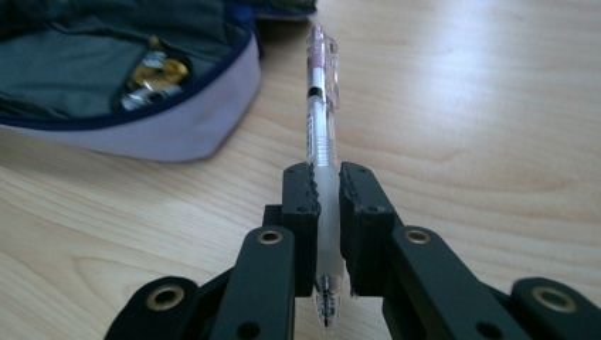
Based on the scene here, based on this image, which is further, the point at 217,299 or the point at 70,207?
the point at 70,207

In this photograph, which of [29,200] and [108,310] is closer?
[108,310]

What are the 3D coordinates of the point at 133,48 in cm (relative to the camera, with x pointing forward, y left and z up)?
(22.8, 12.3, 9.0)

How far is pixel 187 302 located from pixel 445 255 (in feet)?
0.17

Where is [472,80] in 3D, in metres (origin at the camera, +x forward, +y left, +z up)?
(0.200, -0.113, 0.059)

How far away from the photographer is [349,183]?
8.8 centimetres

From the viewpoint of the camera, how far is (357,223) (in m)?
0.07

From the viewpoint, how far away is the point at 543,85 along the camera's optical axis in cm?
19.4

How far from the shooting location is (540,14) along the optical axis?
0.24 m

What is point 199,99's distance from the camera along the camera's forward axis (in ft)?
0.49

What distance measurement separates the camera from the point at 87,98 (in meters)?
0.19

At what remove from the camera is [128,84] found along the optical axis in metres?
0.18

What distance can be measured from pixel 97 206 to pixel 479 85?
23.5 cm

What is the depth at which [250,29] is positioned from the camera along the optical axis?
0.592ft

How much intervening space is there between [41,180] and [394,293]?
19.2 centimetres

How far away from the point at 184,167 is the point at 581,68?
0.851ft

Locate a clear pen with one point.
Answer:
[321,128]

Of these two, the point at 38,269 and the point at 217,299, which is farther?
the point at 38,269

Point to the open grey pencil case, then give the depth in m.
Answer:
[107,78], 0.208 m
